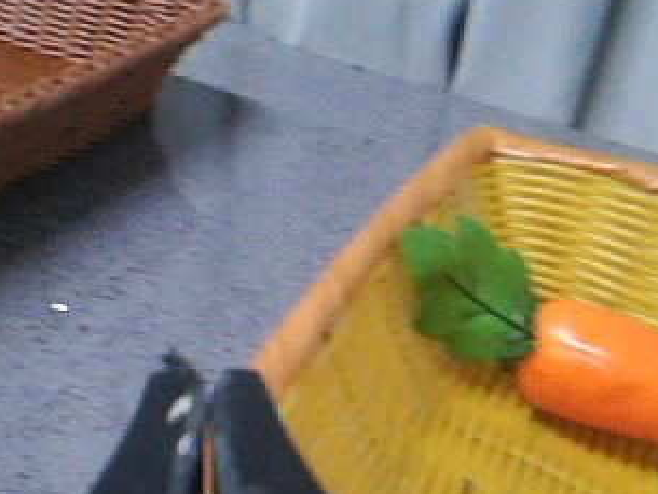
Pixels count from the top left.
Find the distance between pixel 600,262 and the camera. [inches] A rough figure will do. 17 inches
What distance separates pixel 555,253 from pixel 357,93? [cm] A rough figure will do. 23 centimetres
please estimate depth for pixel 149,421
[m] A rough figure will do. 0.10 metres
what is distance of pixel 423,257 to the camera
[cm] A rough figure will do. 37 centimetres
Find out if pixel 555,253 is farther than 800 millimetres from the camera no
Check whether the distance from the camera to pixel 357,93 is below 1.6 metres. yes
